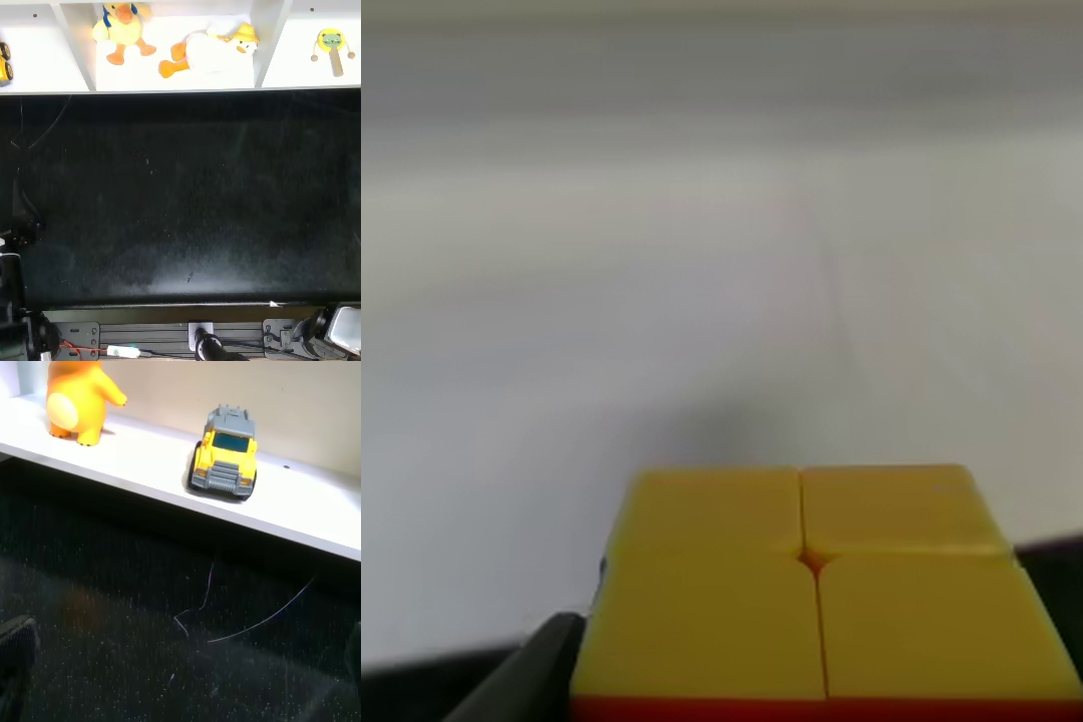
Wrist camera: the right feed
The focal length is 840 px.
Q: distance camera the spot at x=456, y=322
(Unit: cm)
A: 25.5 cm
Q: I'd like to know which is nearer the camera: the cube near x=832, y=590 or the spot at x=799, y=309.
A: the cube near x=832, y=590
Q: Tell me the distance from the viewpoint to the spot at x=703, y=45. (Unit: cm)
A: 32.0 cm
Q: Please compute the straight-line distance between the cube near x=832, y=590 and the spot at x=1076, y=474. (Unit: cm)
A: 19.8 cm
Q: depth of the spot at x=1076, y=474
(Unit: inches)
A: 10.2 in
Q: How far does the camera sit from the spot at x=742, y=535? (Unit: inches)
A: 3.9 in
